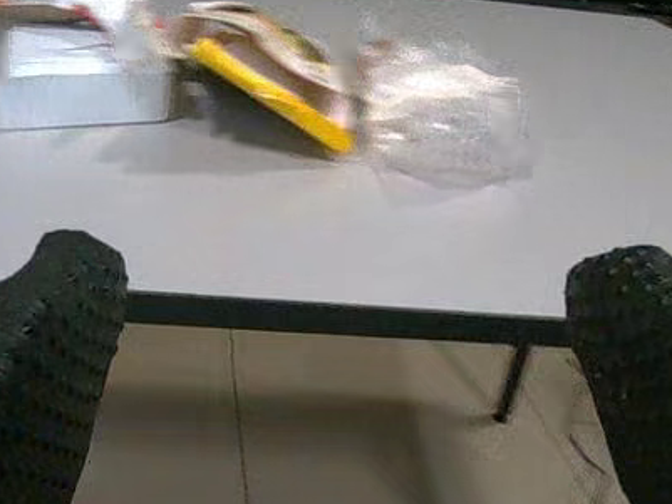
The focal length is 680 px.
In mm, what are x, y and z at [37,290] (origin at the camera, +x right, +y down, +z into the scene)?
(-34, 4, 75)

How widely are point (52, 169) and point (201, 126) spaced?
0.102m

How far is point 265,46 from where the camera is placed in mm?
394

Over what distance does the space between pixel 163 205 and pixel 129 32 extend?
147 millimetres

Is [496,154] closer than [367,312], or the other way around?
[367,312]

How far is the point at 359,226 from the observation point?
340 millimetres

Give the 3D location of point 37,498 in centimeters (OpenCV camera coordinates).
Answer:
(-3.1, 2.5, 6.9)

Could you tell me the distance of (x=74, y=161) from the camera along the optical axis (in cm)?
36.2

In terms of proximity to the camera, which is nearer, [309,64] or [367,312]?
[367,312]

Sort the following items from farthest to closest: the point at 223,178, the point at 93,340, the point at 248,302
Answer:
the point at 223,178
the point at 248,302
the point at 93,340

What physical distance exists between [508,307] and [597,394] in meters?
0.203

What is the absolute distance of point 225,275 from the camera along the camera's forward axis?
0.288 meters

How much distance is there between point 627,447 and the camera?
0.294 feet

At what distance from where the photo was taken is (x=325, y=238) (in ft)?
1.066

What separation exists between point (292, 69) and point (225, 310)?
17.8cm

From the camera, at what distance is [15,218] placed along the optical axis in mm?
307

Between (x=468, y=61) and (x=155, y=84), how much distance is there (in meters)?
0.205

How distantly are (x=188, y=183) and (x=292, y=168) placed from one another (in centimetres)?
6.2

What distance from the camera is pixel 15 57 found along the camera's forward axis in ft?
1.309

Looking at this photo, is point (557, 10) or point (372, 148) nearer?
point (372, 148)

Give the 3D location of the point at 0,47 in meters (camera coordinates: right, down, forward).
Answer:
(-0.217, -0.132, 0.422)

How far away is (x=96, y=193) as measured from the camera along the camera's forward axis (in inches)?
13.20

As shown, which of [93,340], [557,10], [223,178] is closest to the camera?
[93,340]
